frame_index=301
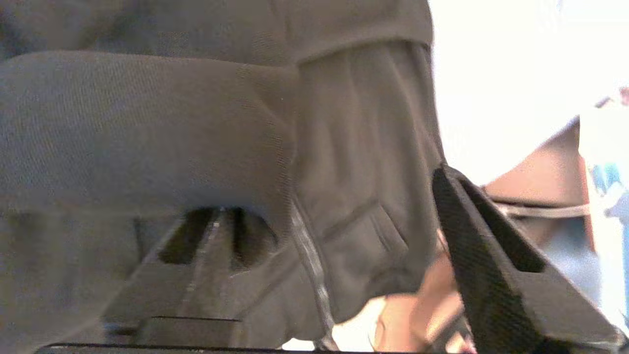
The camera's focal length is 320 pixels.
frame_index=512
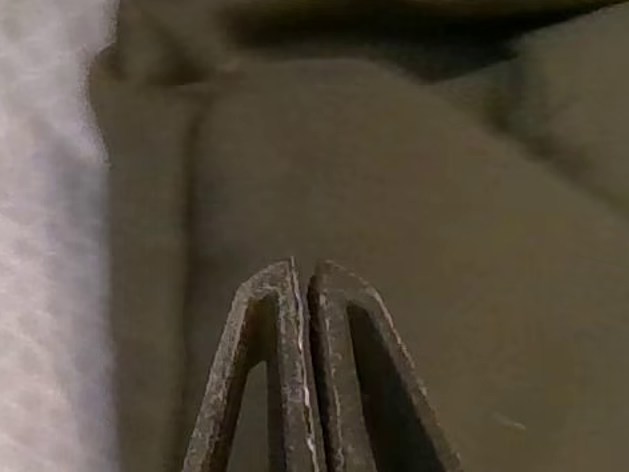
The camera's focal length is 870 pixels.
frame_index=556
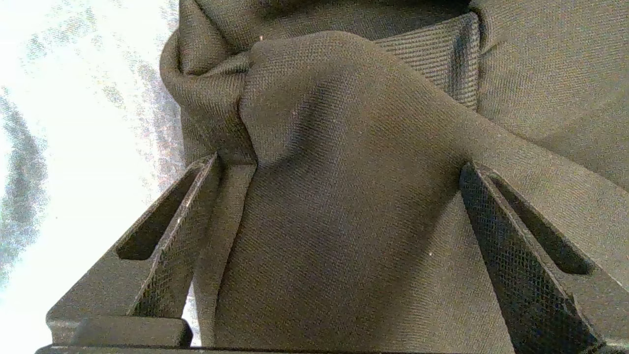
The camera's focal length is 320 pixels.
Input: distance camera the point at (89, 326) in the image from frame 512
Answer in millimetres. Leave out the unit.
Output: 186
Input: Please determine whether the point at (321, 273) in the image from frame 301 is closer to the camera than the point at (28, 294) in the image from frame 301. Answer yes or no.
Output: No.
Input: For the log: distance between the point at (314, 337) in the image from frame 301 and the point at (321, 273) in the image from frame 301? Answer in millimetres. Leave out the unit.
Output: 98
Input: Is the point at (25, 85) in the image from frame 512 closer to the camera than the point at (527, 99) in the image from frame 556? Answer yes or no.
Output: No.
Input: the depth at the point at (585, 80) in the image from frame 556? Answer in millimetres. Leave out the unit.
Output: 146
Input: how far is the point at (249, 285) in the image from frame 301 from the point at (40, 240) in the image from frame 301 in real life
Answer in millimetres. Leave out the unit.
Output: 151
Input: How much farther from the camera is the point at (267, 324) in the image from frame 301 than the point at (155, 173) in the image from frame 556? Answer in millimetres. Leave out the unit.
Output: 181
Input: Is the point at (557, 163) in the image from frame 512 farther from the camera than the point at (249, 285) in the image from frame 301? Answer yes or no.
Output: No.
